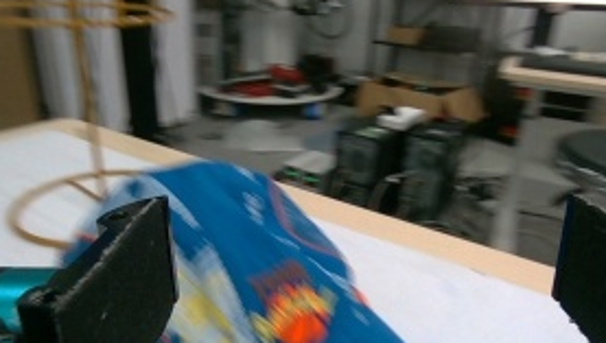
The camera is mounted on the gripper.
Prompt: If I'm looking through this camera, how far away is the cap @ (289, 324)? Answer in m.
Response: 0.229 m from the camera.

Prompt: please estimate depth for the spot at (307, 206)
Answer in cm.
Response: 50.2 cm, roughly.

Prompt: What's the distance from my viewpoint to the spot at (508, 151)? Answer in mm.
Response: The depth is 2749 mm.

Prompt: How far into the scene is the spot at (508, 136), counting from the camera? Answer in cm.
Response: About 282.2 cm from the camera.

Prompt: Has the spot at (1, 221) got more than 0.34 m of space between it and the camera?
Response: Yes.

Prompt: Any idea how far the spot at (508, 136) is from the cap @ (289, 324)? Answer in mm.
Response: Estimated: 2886 mm.

